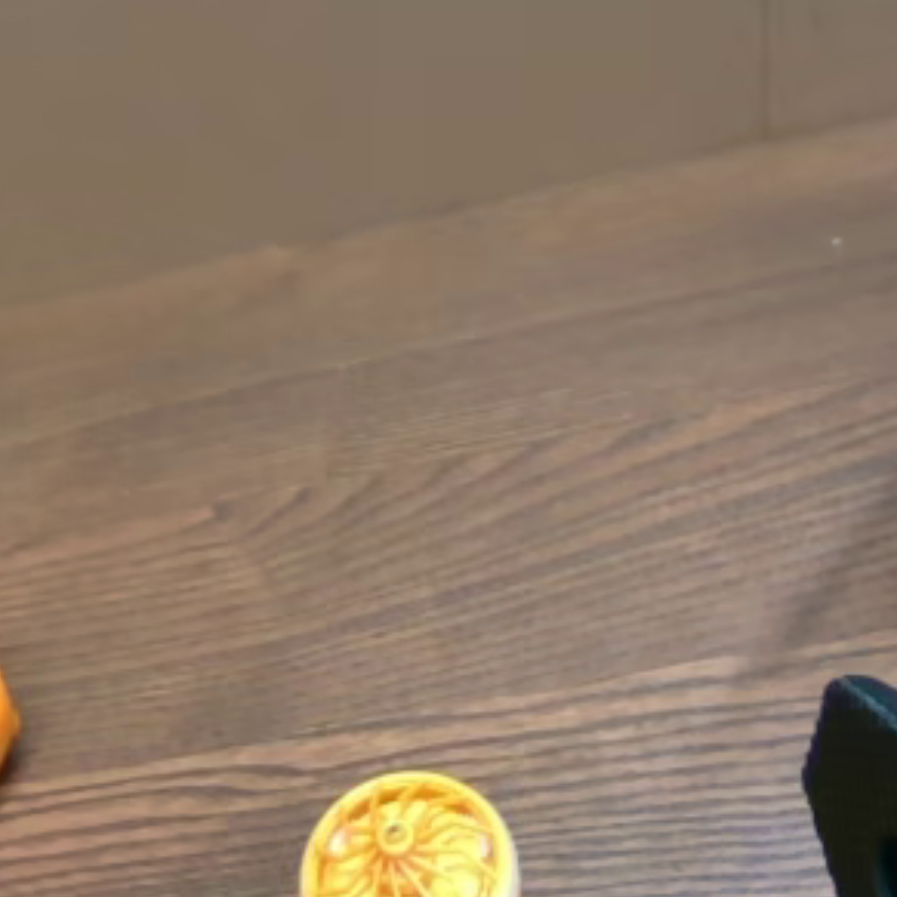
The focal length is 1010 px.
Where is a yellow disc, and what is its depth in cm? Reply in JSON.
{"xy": [411, 839], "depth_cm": 23.7}
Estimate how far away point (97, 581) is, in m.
0.38
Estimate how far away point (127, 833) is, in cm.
28.4
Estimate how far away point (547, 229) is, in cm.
55.4
